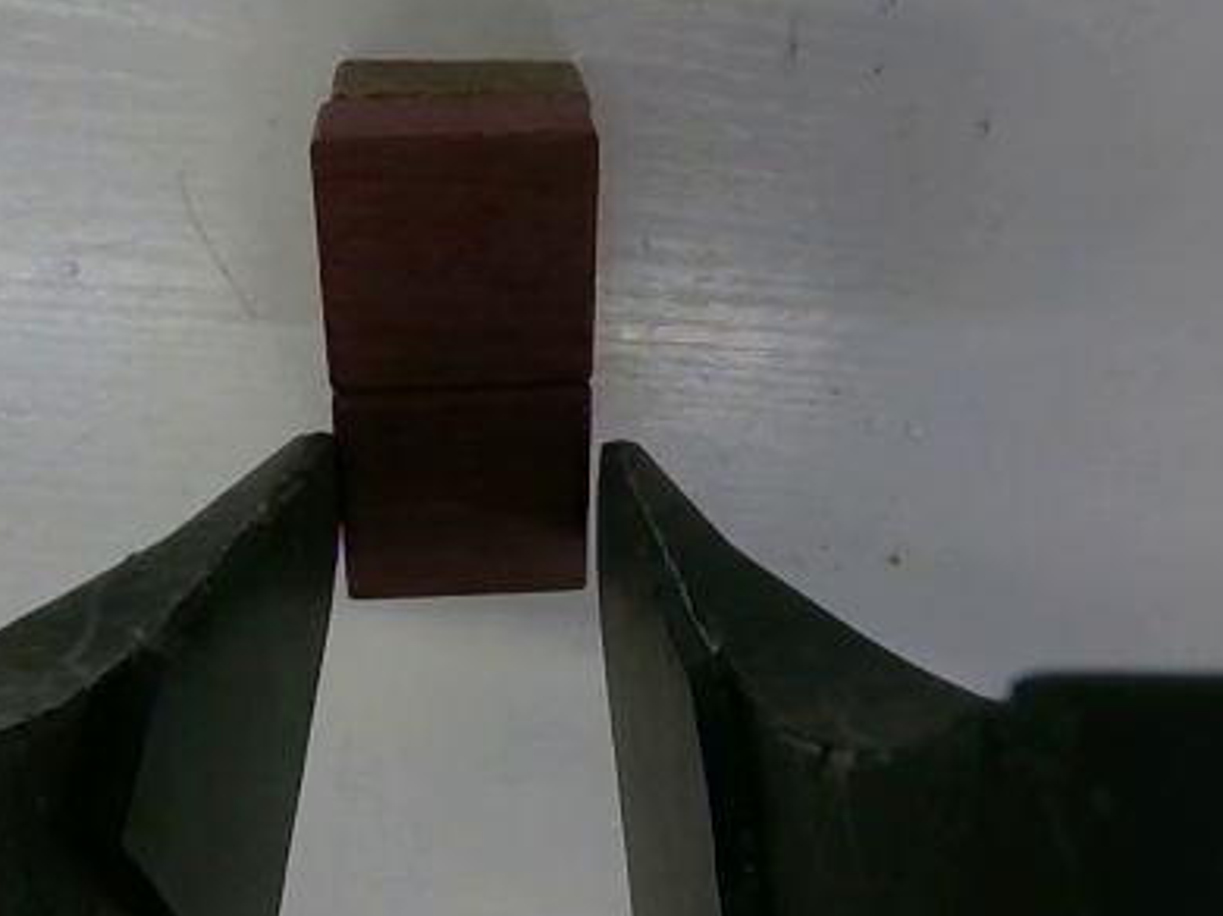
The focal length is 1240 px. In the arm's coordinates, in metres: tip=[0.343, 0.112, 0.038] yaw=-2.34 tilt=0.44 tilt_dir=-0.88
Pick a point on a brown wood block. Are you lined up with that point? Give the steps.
Brown wood block: at (465, 484)
Where the gripper would land: (462, 468)
Error right in the image ≈ 0.001 m
Error up in the image ≈ 0.001 m
Image right, in the arm's axes = (cos(yaw), sin(yaw)) = (cos(-2.34), sin(-2.34)) = (-0.696, -0.718)
Image up, in the arm's axes = (-sin(yaw), cos(yaw)) = (0.718, -0.696)
Move = error right · image right + error up · image up = 0.001 · (-0.696, -0.718) + 0.001 · (0.718, -0.696) = (0.000, -0.001) m
Target = tip + move = (0.343, 0.112) + (0.000, -0.001) = (0.343, 0.111) m
Distance to move = √(0.000² + (-0.001)²) = 0.001 m
Lined up (within 0.02 m)? 0.001 < 0.02, so yes
